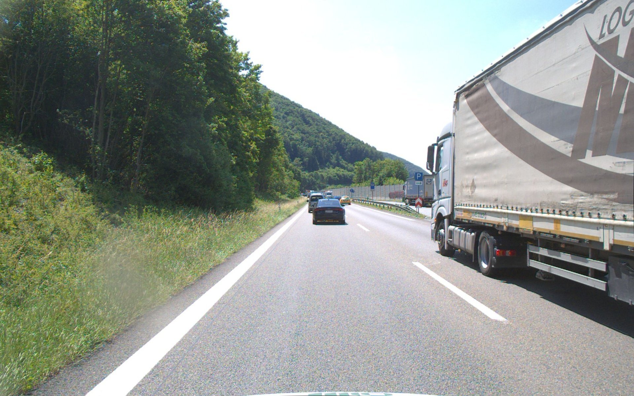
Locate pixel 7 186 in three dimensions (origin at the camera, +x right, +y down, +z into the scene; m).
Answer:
(-9.68, -0.25, 16.40)

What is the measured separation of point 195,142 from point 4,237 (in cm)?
1578

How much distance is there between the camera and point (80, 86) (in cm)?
3199

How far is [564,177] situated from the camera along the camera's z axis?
7527mm

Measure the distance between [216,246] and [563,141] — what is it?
877 centimetres

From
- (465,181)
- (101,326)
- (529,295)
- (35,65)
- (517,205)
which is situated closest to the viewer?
(101,326)

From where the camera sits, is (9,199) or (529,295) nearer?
(529,295)

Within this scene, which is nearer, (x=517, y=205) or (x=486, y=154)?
(x=517, y=205)

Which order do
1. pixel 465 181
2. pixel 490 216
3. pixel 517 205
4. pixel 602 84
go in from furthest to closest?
pixel 465 181 > pixel 490 216 > pixel 517 205 > pixel 602 84

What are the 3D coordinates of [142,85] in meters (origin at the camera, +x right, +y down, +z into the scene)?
(-8.94, -5.19, 26.56)

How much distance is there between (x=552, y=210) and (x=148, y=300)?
5929 mm

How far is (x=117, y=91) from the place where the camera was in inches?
1006

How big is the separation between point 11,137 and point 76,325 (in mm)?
24380

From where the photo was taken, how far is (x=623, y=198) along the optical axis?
6.12 m

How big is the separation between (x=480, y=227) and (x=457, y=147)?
202 cm

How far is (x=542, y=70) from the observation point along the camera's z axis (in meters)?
8.19

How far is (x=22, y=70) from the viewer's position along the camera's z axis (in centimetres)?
2833

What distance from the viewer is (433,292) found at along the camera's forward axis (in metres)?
8.76

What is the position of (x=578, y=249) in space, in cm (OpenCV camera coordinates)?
(402, 82, 837)

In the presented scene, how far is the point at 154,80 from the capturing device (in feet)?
84.1

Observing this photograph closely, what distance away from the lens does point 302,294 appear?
837 cm

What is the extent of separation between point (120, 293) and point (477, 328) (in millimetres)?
4538

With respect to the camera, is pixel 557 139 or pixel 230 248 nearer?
pixel 557 139
